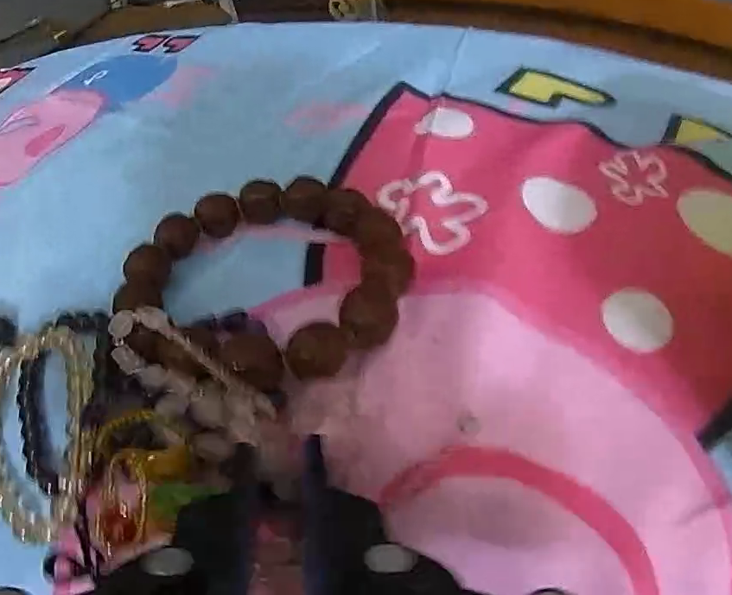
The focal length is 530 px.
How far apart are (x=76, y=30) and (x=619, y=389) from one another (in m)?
1.736

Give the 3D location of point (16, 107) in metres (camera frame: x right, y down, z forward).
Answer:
(-0.272, -0.160, 0.338)

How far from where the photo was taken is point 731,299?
0.473ft

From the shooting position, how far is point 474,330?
0.145 meters

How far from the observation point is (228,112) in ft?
0.836

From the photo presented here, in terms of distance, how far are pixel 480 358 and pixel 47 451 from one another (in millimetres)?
128

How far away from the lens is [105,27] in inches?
53.49

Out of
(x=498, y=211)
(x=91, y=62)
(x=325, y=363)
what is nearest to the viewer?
(x=325, y=363)

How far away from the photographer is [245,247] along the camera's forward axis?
18.2 centimetres

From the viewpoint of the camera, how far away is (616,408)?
125 millimetres

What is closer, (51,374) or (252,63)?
(51,374)

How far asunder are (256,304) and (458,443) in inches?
3.02

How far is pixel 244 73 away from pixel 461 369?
0.762 feet

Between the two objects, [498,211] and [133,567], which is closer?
[133,567]

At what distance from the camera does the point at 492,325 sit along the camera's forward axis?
0.478 ft

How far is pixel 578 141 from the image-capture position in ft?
0.675

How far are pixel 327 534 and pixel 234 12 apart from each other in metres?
1.623

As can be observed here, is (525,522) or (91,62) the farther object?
(91,62)

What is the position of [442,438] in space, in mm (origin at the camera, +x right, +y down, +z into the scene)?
(19, 34, 125)

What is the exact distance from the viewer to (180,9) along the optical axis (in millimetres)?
1367

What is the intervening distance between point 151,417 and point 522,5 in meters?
0.343

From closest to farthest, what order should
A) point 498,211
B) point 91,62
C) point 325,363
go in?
point 325,363 → point 498,211 → point 91,62

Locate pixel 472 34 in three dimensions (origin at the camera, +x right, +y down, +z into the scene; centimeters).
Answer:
(7.0, -16.0, 29.4)
